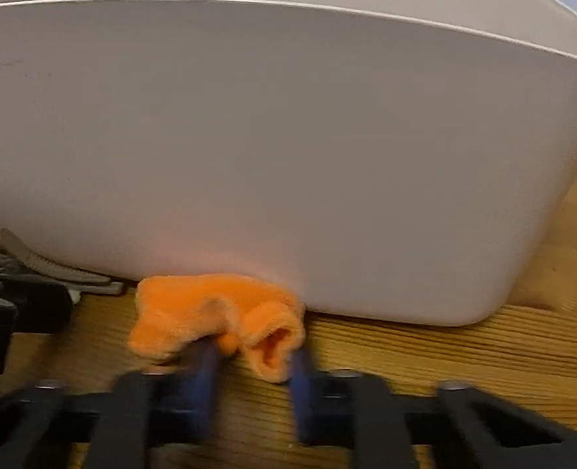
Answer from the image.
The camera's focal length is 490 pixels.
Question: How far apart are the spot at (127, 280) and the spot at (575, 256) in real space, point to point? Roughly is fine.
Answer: about 22 centimetres

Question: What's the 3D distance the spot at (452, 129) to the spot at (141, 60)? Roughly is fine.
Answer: about 8 centimetres

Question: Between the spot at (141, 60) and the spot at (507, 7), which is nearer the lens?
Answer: the spot at (141, 60)

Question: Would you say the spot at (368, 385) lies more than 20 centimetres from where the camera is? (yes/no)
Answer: no

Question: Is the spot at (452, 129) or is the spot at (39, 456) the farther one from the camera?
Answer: the spot at (452, 129)

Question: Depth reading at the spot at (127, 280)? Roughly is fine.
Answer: about 19 centimetres

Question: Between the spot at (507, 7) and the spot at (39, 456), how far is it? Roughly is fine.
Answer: about 27 centimetres

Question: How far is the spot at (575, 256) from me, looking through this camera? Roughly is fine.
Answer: about 23 centimetres

